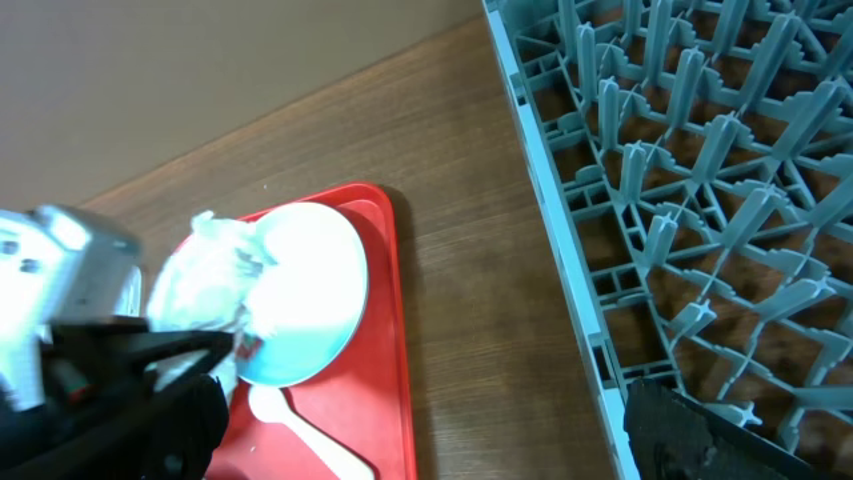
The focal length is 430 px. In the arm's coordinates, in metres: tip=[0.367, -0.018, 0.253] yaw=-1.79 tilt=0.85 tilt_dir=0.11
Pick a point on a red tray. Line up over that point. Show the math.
Red tray: pixel (353, 400)
Going straight down, the gripper lands at: (545, 403)
Error right in the image ≈ -0.165 m
Error up in the image ≈ 0.002 m
Image right, in the arm's axes = (cos(yaw), sin(yaw)) = (cos(-1.79), sin(-1.79)) = (-0.217, -0.976)
Image up, in the arm's axes = (-sin(yaw), cos(yaw)) = (0.976, -0.217)
Move = error right × image right + error up × image up = -0.165 × (-0.217, -0.976) + 0.002 × (0.976, -0.217) = (0.038, 0.161) m
Goal = tip + move = (0.367, -0.018) + (0.038, 0.161) = (0.405, 0.143) m
Distance to move = √(0.038² + 0.161²) = 0.165 m
Lined up before moving (within 0.02 m)? 0.165 ≥ 0.02, so no
